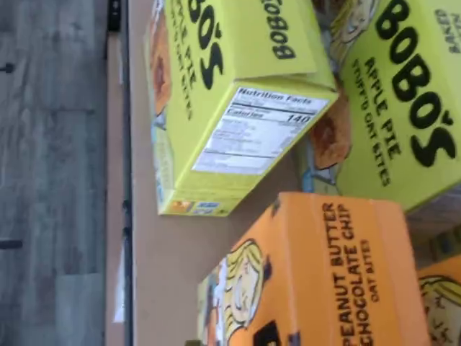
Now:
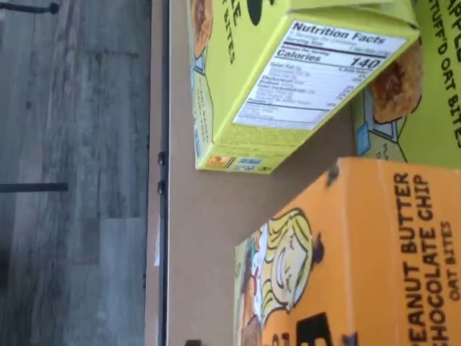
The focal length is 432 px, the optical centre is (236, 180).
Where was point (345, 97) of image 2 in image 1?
[286, 146]
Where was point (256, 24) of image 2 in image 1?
[209, 88]
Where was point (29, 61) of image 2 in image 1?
out of view
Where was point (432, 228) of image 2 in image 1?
[354, 245]
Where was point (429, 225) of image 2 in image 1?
[352, 243]
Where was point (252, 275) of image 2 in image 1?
[214, 307]
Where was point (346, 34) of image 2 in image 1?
[281, 96]
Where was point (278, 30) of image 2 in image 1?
[227, 94]
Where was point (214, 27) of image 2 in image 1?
[173, 90]
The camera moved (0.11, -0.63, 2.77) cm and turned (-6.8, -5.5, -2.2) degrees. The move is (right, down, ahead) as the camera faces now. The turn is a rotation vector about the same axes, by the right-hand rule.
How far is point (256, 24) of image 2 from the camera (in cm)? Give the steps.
Same point in image 1: (209, 88)
Lens distortion: small
With the camera's turn undone = (209, 88) rotated by (6.8, 5.5, 2.2) degrees = (255, 33)
Disparity in y = 33 - 24 = 9 px, too small to triangulate
Depth by eye ≈ 16.0 cm
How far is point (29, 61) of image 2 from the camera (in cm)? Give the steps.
Same point in image 1: out of view, so can't triangulate
Depth by eye ≈ 104.5 cm
